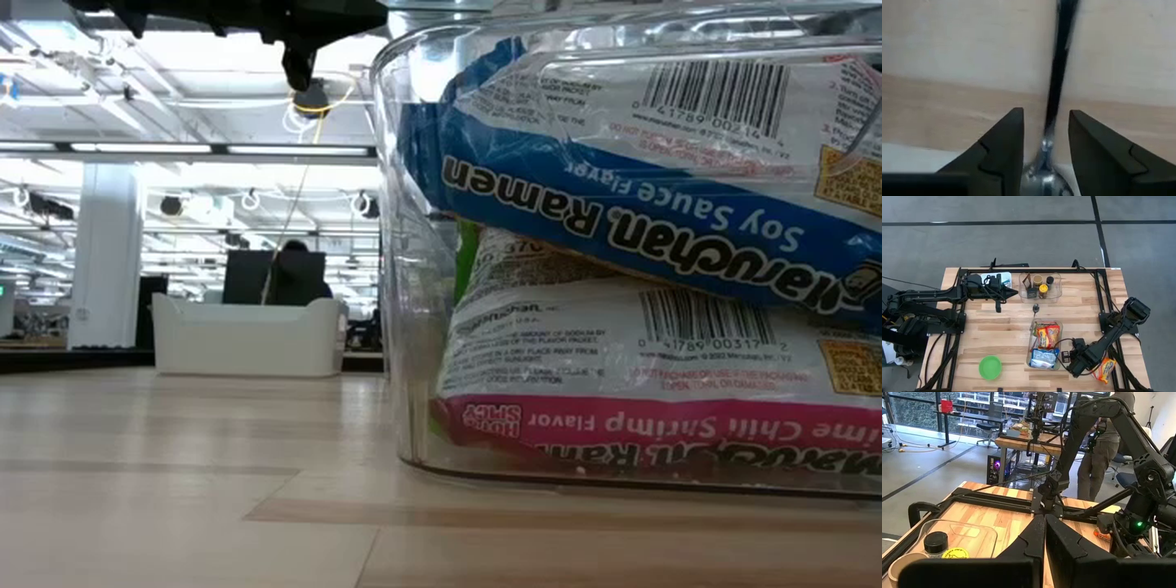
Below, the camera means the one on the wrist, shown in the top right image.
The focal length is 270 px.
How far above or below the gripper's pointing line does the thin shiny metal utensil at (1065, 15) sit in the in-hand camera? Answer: Up by 0.04 m
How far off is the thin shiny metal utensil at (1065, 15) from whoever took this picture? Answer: Roughly 0.12 m
